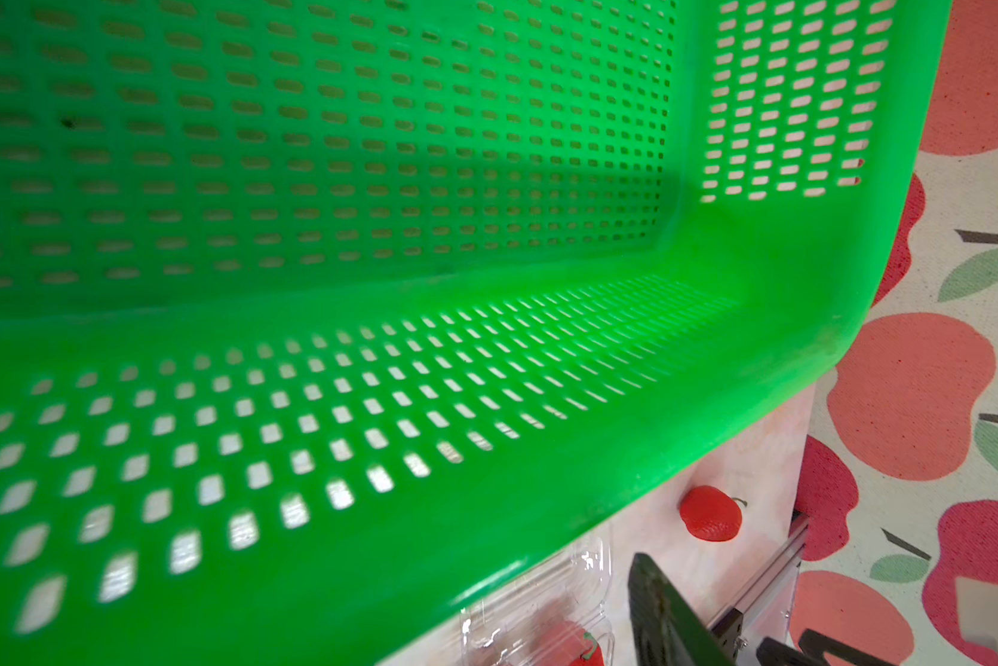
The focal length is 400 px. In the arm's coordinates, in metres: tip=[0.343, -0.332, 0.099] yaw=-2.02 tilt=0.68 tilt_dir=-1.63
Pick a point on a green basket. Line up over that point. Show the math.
Green basket: pixel (377, 271)
Going straight down, the gripper lands at: (382, 450)
Error right in the image ≈ 0.001 m
Error up in the image ≈ 0.064 m
Image right, in the arm's axes = (cos(yaw), sin(yaw)) = (cos(-2.02), sin(-2.02)) = (-0.434, -0.901)
Image up, in the arm's axes = (-sin(yaw), cos(yaw)) = (0.901, -0.434)
Move = error right * image right + error up * image up = 0.001 * (-0.434, -0.901) + 0.064 * (0.901, -0.434) = (0.057, -0.029) m
Target = tip + move = (0.343, -0.332) + (0.057, -0.029) = (0.400, -0.361) m
Distance to move = sqrt(0.057^2 + (-0.029)^2) = 0.064 m
Lined up to begin with (within 0.02 m)? 0.064 >= 0.02, so no
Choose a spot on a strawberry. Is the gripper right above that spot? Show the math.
Strawberry: pixel (712, 515)
Going straight down, the gripper lands at: (382, 450)
Error right in the image ≈ 0.243 m
Error up in the image ≈ -0.114 m
Image right, in the arm's axes = (cos(yaw), sin(yaw)) = (cos(-2.02), sin(-2.02)) = (-0.434, -0.901)
Image up, in the arm's axes = (-sin(yaw), cos(yaw)) = (0.901, -0.434)
Move = error right * image right + error up * image up = 0.243 * (-0.434, -0.901) + (-0.114) * (0.901, -0.434) = (-0.208, -0.169) m
Target = tip + move = (0.343, -0.332) + (-0.208, -0.169) = (0.135, -0.501) m
Distance to move = sqrt((-0.208)^2 + (-0.169)^2) = 0.268 m
Lined up (within 0.02 m)? 0.268 >= 0.02, so no
